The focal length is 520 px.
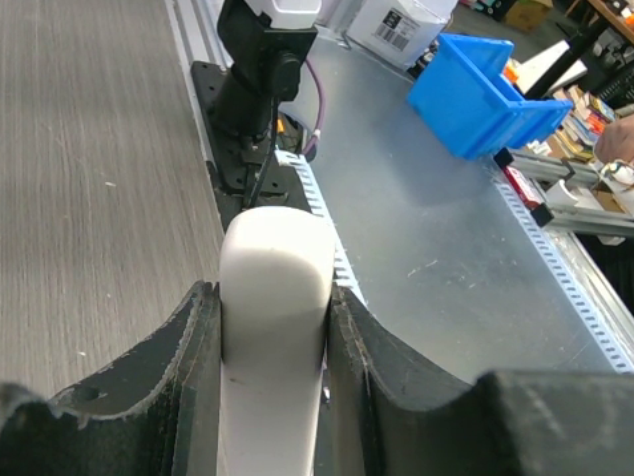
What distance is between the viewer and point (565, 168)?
892mm

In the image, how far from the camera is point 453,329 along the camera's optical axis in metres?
0.538

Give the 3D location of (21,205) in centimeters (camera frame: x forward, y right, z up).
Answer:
(38.2, -22.5, 2.5)

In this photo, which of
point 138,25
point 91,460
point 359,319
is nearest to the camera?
point 91,460

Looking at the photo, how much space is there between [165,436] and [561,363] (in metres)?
0.613

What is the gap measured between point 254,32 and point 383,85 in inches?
16.01

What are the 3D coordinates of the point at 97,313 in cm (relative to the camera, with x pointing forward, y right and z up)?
(36.2, -15.6, -5.3)

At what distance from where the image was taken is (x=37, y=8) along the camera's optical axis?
0.532 m

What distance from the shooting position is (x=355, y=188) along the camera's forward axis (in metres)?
0.610

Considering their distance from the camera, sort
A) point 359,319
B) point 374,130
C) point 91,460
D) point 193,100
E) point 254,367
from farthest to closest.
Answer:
point 374,130 → point 193,100 → point 254,367 → point 359,319 → point 91,460

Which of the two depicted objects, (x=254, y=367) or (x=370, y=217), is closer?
(x=254, y=367)

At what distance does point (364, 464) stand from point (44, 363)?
1.026 feet

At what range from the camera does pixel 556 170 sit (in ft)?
2.873

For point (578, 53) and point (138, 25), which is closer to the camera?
point (138, 25)

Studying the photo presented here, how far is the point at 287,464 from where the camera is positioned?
0.494 feet

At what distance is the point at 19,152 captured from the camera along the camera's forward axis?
0.410m

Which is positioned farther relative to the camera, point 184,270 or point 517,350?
point 517,350

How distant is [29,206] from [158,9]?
1.223ft

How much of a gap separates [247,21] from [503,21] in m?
4.387

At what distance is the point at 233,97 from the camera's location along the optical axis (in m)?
0.514

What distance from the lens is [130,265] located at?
0.399 m

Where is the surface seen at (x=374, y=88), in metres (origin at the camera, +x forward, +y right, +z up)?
(0.796, 0.086, 0.228)

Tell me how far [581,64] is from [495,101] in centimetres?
299.9
